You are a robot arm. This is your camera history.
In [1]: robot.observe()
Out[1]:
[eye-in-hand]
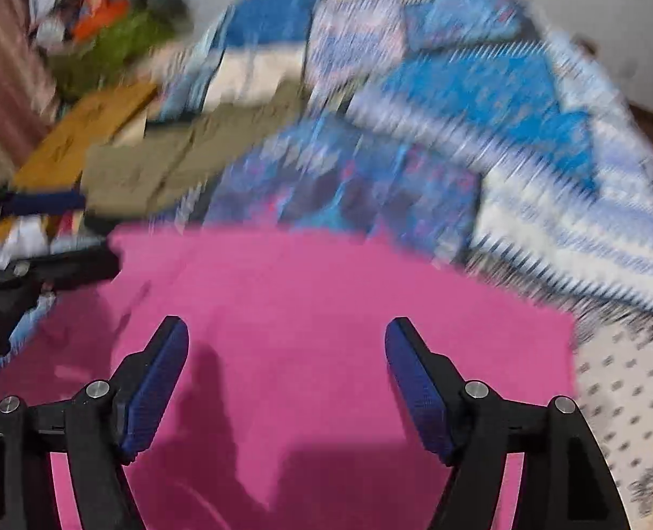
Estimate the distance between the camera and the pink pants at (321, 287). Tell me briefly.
About 0.168 metres from the camera.
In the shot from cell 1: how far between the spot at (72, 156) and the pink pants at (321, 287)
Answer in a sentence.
It's about 0.681 metres.
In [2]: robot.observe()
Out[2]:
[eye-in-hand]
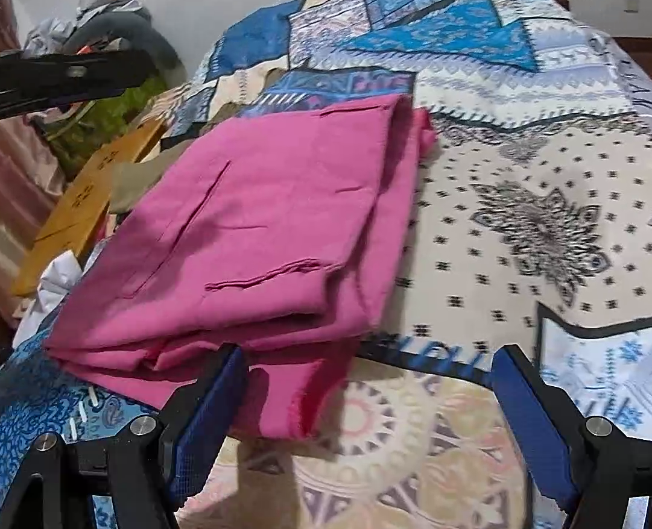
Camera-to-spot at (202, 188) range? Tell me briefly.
Close to 0.186 metres.
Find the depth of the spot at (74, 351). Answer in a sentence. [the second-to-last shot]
The camera is 0.144 metres from the spot at (74, 351).
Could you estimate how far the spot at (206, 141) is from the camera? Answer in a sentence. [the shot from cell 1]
It's 0.374 metres away.
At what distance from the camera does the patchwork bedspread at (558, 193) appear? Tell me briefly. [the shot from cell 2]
Roughly 0.234 metres.
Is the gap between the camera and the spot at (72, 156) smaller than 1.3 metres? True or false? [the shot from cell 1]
True.
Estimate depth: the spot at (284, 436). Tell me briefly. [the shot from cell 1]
Depth: 0.123 metres.
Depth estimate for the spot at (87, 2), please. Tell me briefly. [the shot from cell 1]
About 0.800 metres.
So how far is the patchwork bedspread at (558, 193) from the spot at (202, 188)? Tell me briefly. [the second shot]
Roughly 0.243 metres.
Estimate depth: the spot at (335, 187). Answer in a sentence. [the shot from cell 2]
Its depth is about 0.170 metres.
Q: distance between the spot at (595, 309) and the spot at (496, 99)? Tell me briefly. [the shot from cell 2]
Just about 0.244 metres.
